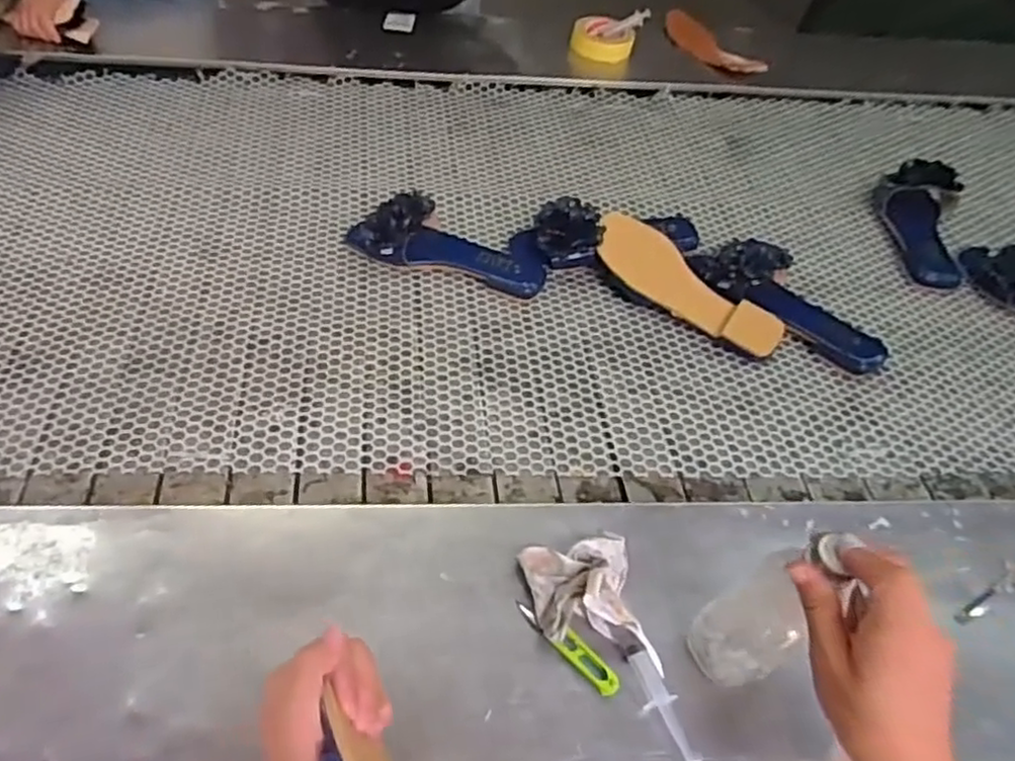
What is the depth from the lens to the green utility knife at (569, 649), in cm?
57.2
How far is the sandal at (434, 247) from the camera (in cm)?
88.8
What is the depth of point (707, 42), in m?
1.248
